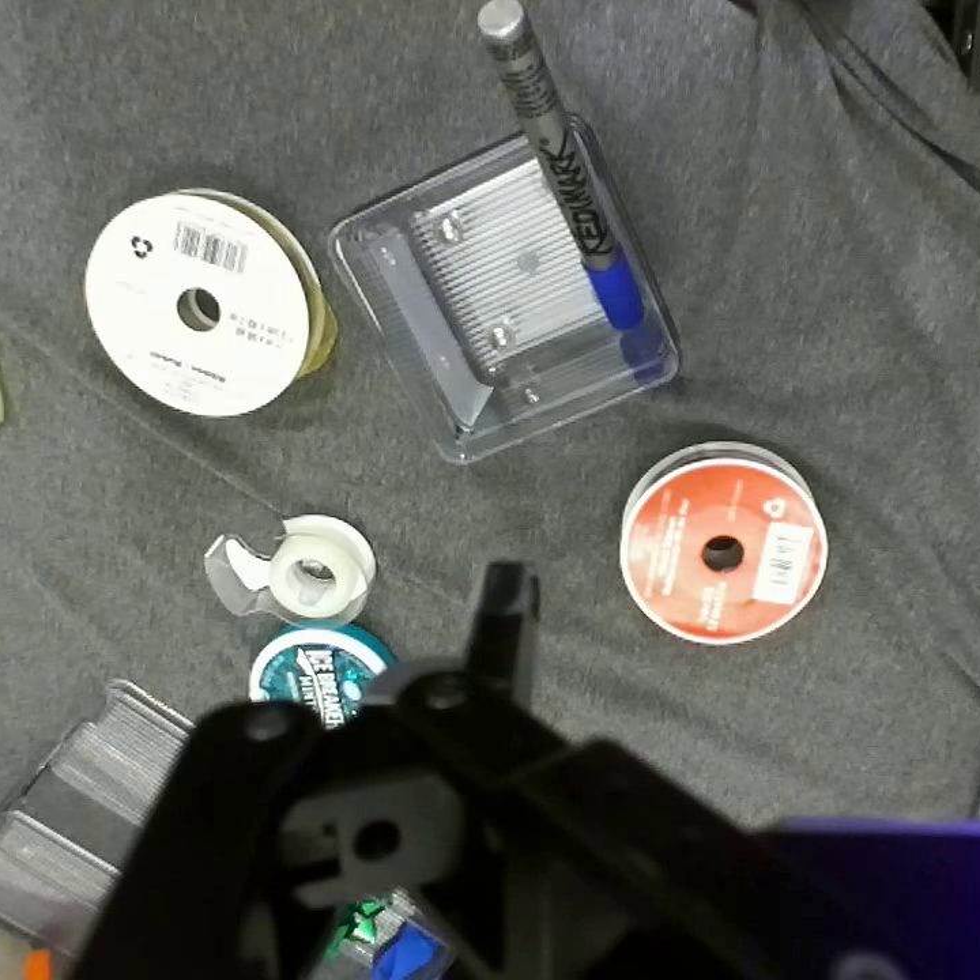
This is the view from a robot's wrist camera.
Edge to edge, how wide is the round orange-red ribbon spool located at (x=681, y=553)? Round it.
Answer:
10 centimeters
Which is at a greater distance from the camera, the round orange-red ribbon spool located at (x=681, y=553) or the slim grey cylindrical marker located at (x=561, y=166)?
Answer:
the round orange-red ribbon spool
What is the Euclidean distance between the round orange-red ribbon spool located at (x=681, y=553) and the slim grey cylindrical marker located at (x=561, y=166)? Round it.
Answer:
22 centimeters
